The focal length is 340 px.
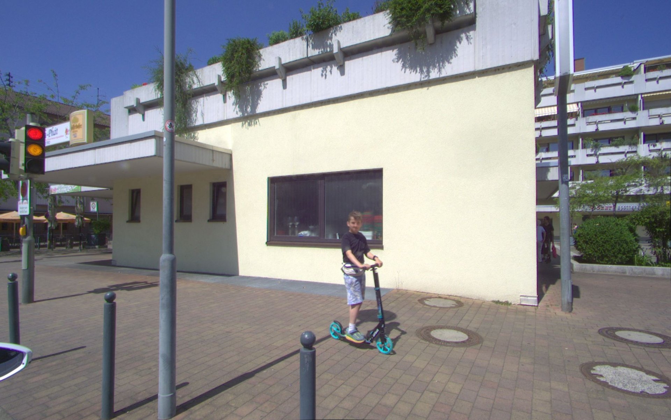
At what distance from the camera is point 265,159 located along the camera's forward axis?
8325mm

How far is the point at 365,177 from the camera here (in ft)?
23.6

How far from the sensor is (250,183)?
854 cm

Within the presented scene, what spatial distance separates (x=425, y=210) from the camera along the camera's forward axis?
6486 mm

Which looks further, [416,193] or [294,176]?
[294,176]

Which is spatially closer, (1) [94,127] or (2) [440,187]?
(2) [440,187]

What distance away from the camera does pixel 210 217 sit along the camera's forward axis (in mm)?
9148

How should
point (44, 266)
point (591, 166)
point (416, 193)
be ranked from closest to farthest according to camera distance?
point (416, 193)
point (44, 266)
point (591, 166)

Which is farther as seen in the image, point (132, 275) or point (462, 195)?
point (132, 275)

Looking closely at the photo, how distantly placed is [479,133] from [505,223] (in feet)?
5.19

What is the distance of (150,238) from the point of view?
10.3 meters

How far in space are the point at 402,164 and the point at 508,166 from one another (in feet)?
6.05

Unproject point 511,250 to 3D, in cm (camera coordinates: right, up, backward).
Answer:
(296, -55, -580)

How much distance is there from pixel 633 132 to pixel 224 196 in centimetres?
3592

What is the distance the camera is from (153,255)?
10.2m

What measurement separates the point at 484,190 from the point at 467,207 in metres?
0.39

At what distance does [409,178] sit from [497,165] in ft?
5.09

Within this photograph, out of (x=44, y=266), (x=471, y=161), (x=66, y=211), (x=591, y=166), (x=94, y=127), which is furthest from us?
(x=66, y=211)

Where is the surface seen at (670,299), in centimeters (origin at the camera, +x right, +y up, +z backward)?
(618, -147, -633)

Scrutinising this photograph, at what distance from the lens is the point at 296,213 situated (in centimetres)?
1047

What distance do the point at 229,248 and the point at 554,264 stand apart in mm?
11427

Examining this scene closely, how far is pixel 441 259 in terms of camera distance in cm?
633

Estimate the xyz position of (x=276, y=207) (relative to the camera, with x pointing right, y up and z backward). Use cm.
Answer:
(-144, 22, -829)
